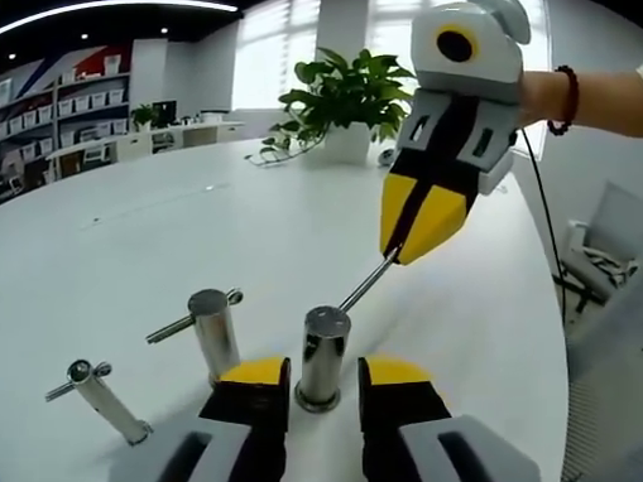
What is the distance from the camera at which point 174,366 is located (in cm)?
14.0

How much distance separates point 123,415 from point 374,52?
2.945 metres

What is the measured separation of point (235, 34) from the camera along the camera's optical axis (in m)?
3.348

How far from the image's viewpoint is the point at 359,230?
35.1 centimetres

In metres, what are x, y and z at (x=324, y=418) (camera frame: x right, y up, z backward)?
(0.002, -0.098, -0.124)

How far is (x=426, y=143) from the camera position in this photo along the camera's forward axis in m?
0.149

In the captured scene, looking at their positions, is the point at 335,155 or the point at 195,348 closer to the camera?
the point at 195,348

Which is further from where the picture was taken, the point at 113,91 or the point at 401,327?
the point at 113,91

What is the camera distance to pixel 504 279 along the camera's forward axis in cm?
26.5

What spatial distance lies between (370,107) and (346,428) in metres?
0.745

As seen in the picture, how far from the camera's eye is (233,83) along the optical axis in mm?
3701

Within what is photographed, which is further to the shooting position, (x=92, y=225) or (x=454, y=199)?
(x=92, y=225)

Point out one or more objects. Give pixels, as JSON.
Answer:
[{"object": "thin cotter pin", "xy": [365, 283]}]

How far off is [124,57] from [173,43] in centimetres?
110.0

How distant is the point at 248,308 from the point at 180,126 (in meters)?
3.372

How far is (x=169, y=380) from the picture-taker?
129 mm

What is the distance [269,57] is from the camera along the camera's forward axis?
3094 mm

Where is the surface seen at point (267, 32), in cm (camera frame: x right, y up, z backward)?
(-79.1, 307.4, -297.8)
